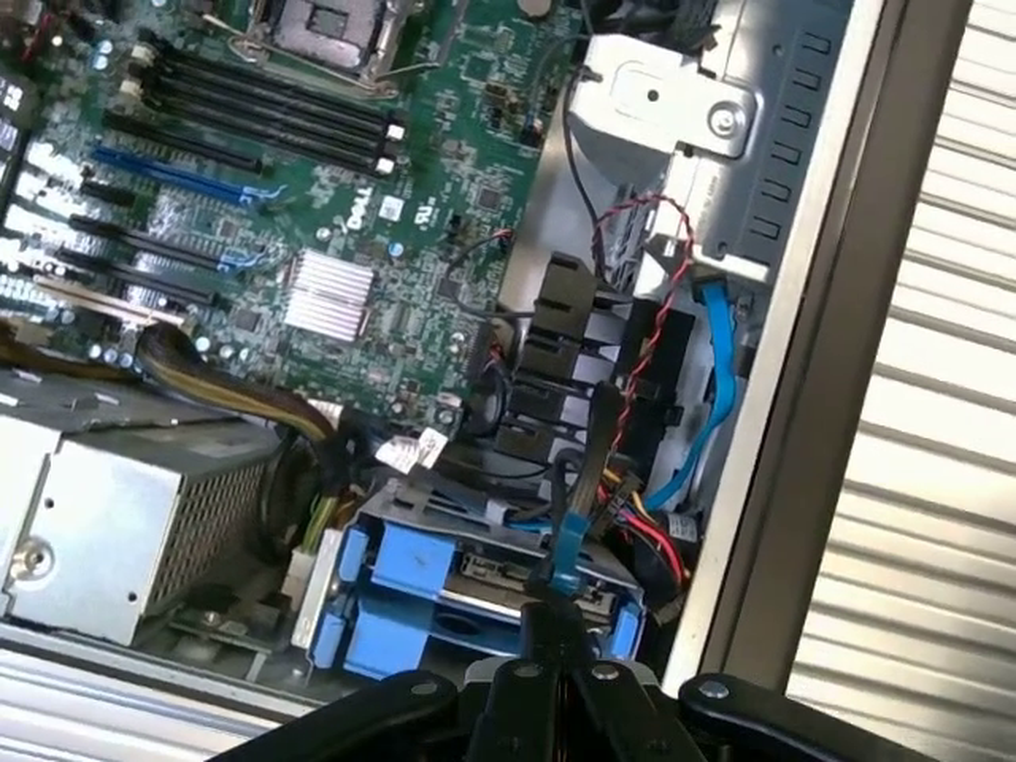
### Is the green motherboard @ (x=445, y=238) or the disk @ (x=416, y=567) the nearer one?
the disk

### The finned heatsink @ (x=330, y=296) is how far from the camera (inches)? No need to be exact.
14 inches

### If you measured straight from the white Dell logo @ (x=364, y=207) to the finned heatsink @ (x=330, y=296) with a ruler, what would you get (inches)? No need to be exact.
2 inches

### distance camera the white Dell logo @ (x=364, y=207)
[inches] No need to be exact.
15 inches

